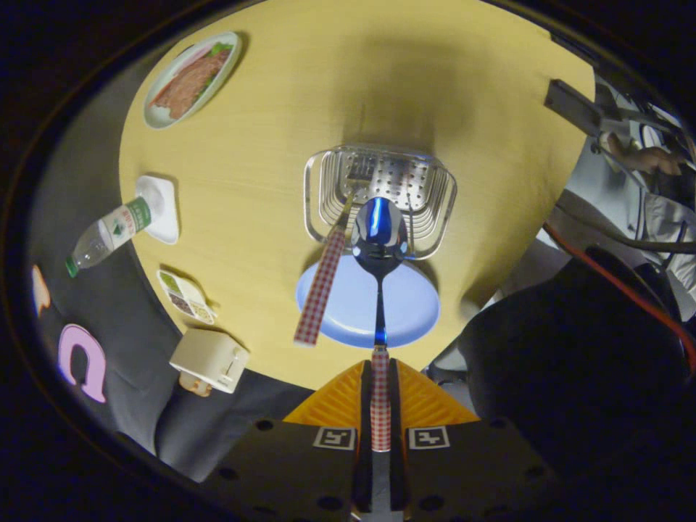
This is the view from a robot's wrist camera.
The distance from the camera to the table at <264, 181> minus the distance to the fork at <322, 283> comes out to 11.9 centimeters.
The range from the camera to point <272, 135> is 21.9 centimeters.
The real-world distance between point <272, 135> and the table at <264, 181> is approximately 6.4 centimeters.
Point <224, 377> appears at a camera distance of 43.3 centimeters.
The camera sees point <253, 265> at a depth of 34.1 centimeters.
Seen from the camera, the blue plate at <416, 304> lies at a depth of 31.1 centimeters.
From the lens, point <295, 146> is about 22.3 centimeters away.
